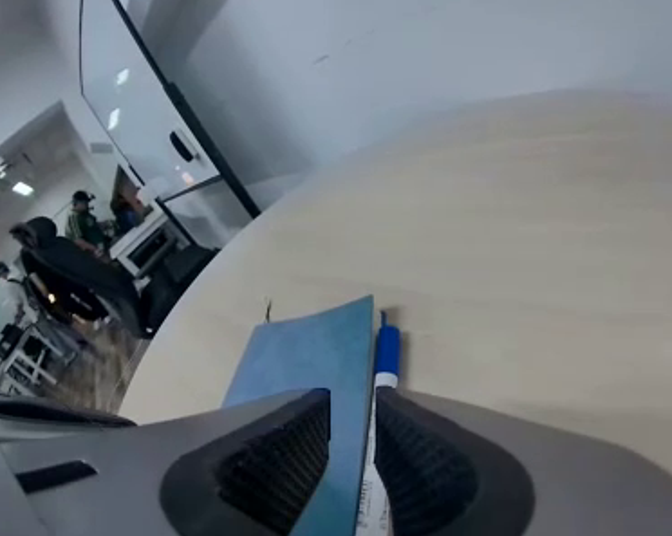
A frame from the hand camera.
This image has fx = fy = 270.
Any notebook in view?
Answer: yes
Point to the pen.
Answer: (385, 356)
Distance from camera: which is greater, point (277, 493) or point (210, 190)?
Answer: point (210, 190)
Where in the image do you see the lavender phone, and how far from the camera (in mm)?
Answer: can't see any lavender phone
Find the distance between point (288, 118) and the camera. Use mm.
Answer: 971 mm
